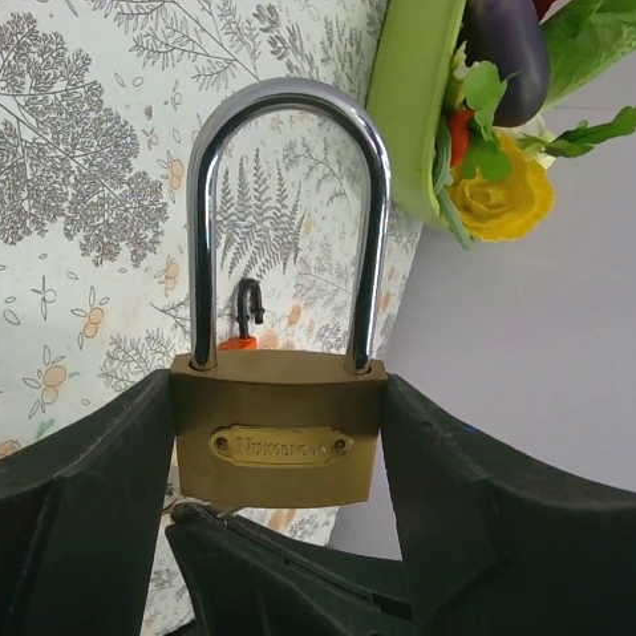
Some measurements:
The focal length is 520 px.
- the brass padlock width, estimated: 2 inches
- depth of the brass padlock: 5 inches
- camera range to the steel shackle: 4 inches
